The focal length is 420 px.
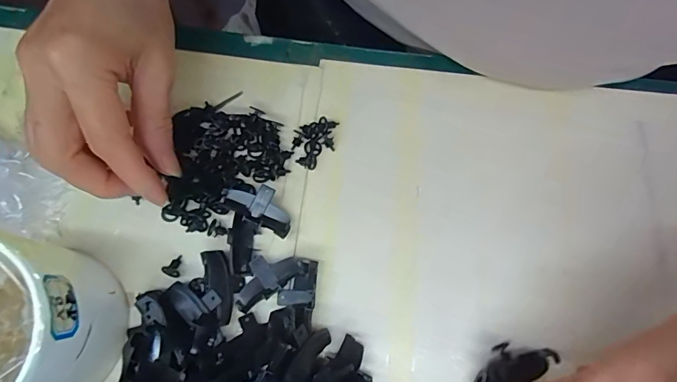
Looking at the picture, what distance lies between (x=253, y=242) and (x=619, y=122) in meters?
0.245

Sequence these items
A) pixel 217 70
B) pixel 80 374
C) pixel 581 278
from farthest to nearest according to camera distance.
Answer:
pixel 217 70
pixel 581 278
pixel 80 374

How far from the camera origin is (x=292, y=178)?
255 millimetres

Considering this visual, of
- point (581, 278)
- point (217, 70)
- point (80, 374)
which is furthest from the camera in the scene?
point (217, 70)

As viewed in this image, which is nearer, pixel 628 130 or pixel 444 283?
pixel 444 283

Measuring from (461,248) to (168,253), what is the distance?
17.3cm

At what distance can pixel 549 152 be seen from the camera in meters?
0.262

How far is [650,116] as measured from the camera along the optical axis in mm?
267

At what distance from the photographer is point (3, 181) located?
241 mm

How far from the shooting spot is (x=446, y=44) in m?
0.268

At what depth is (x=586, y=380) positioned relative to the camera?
0.579ft

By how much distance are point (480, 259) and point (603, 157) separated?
107mm

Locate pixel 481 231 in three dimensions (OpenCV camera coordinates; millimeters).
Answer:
(86, 24, 251)

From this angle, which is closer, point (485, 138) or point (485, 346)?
point (485, 346)

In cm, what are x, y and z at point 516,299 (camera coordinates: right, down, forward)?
(10.3, 6.3, 24.2)

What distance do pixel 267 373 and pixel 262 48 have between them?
0.201m

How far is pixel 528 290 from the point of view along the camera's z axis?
24.5 centimetres

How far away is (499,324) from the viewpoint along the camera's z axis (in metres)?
0.235

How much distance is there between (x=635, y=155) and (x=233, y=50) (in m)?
0.269

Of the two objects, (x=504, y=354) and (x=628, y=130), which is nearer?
(x=504, y=354)

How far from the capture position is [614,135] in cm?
26.7

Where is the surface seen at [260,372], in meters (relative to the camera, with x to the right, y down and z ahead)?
(-0.038, 0.089, 0.205)

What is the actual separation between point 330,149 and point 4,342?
181 millimetres
